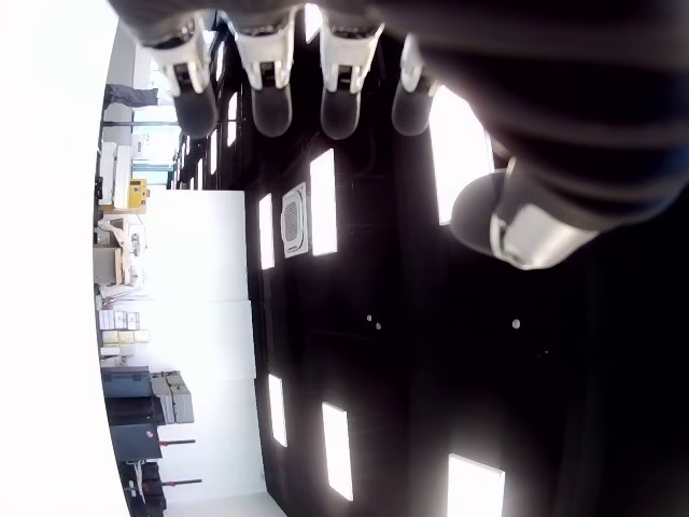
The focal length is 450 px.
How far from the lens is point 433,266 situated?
238.8cm

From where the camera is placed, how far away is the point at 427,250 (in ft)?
7.844
